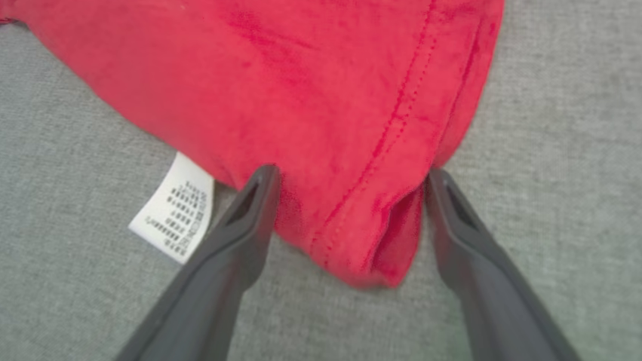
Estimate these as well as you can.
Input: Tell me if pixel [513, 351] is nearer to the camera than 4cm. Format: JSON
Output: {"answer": false}
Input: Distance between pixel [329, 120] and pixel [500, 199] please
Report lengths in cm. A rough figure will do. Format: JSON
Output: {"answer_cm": 6}
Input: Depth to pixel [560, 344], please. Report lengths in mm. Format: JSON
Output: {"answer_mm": 59}
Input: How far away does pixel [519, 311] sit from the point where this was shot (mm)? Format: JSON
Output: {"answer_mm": 64}
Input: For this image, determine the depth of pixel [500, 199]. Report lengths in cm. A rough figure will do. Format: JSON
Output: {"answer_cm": 9}
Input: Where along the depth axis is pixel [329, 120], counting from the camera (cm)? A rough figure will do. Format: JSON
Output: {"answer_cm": 12}
